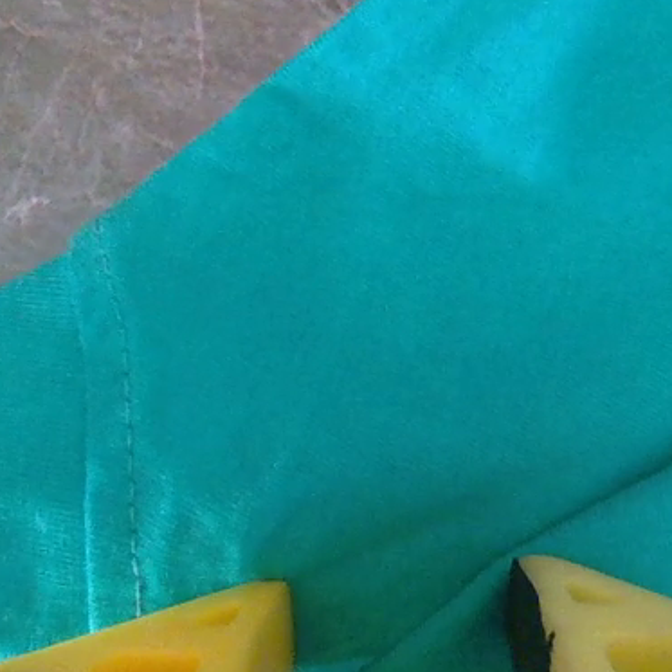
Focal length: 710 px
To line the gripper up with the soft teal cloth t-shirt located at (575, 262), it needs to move 2.3 centimetres to the right.
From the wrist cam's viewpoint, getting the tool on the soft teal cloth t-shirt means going up.
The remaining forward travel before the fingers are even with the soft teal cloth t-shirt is 2.0 centimetres.
